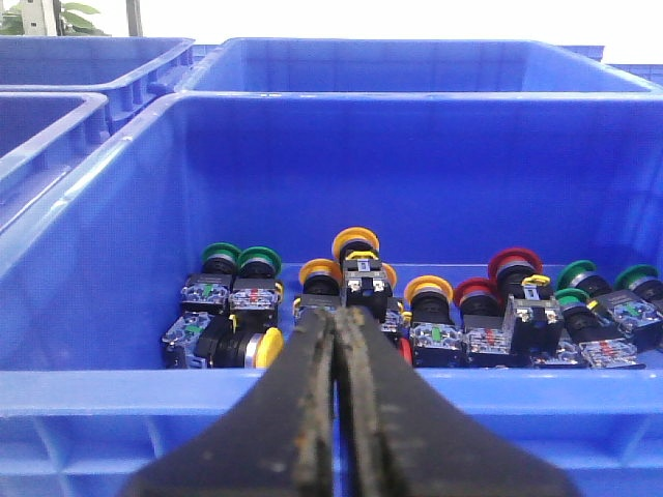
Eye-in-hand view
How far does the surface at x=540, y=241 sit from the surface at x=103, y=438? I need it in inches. About 15.9 inches, straight-line.
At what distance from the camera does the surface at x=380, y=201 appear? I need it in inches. 17.3 inches, roughly.
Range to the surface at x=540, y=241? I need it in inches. Roughly 18.1 inches from the viewpoint.
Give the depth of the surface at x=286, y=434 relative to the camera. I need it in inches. Roughly 2.6 inches.
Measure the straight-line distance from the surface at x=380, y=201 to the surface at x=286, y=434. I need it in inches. Roughly 14.9 inches.
